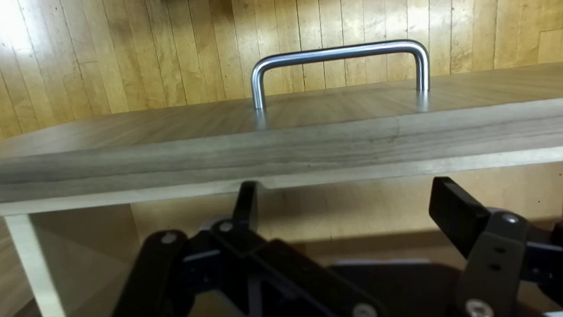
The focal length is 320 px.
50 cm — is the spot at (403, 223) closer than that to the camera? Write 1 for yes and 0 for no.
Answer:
1
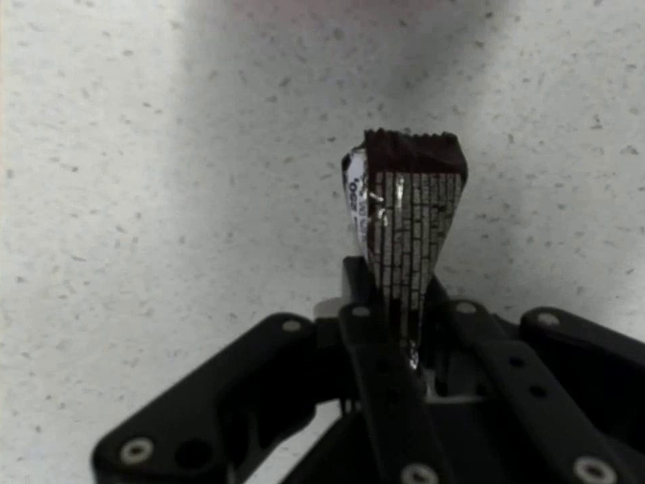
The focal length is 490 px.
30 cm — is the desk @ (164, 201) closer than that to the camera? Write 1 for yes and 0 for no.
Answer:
1
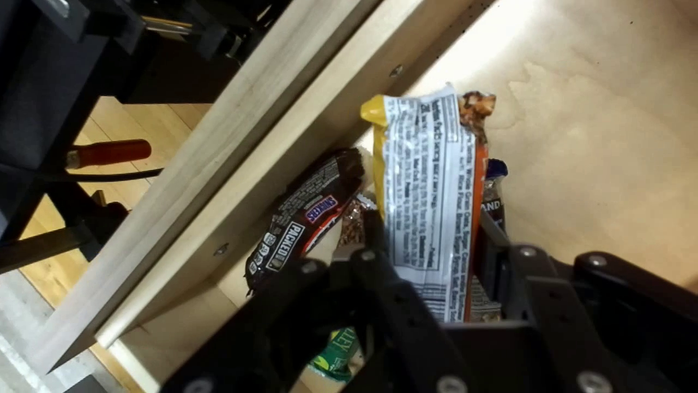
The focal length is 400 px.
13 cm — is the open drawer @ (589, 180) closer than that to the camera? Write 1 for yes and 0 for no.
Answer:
0
